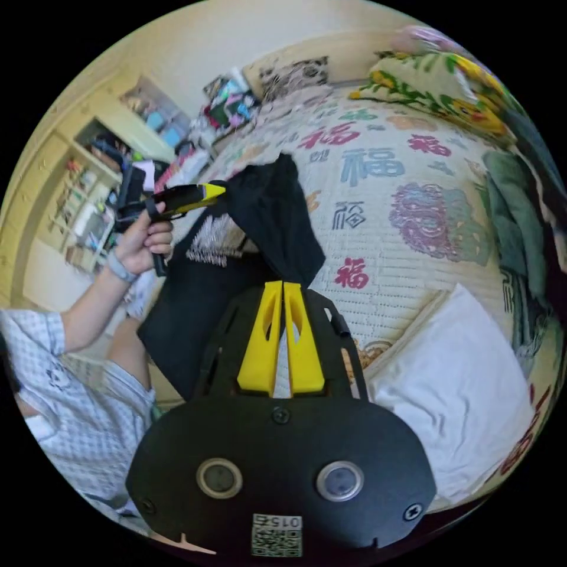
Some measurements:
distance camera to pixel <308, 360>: 2.6 inches
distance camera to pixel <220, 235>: 17.3 inches
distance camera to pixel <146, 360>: 19.9 inches
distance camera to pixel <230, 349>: 2.8 inches
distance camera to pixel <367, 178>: 10.8 inches
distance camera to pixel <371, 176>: 10.7 inches
